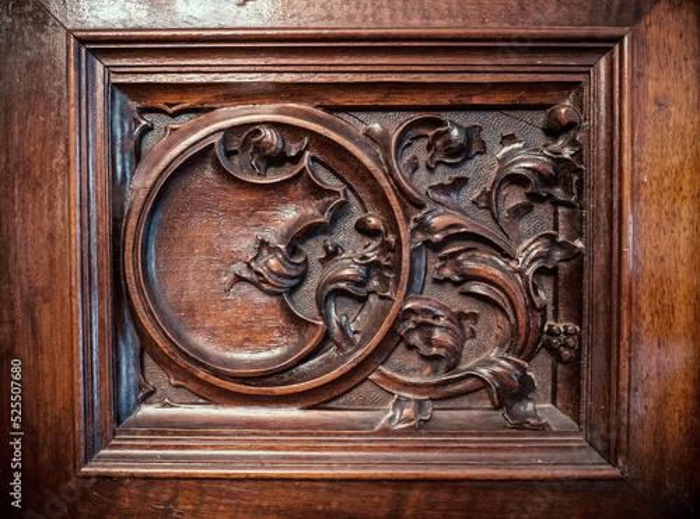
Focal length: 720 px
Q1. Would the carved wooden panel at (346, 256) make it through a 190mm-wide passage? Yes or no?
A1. No.

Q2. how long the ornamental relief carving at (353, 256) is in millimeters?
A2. 333mm.

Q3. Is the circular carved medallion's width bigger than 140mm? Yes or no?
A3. Yes.

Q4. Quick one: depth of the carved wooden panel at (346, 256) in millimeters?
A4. 530mm.

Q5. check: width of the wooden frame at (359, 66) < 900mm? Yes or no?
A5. Yes.

